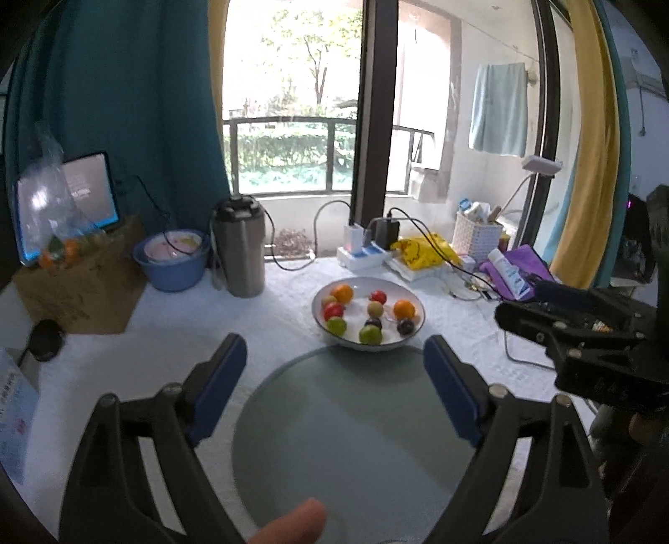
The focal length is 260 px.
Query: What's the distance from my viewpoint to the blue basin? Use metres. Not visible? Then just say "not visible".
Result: 0.377
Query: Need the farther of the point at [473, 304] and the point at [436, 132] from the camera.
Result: point at [436, 132]
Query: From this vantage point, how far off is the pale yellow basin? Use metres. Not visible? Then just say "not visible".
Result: not visible
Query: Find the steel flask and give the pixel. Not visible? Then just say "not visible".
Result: [241, 247]
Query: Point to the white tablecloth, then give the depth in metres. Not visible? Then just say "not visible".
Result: [188, 335], 0.343 metres
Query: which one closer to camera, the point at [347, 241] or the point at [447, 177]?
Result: point at [347, 241]
